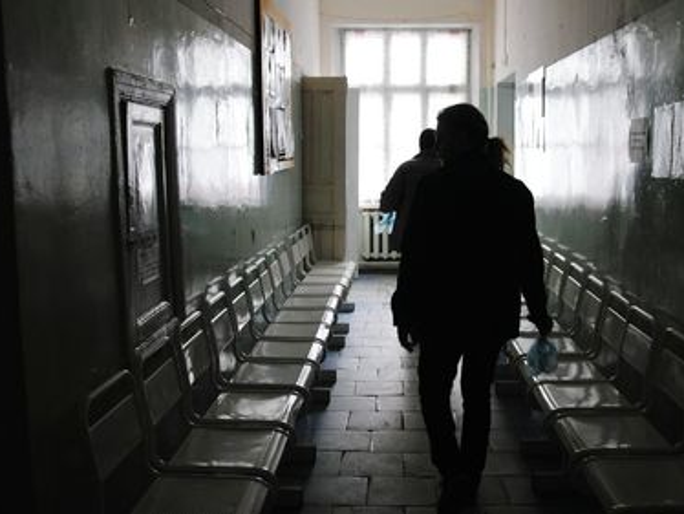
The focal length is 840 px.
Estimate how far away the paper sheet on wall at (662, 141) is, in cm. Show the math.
Opposite edges: (663, 104), (660, 178)
Real span ≈ 28.9 cm
Apparent span = √((663 − 660)² + (178 − 104)²) = 74 px
Distance from the camera = focal length × real span / apparent span = 840 × 28.9 / 74 = 328.1 cm
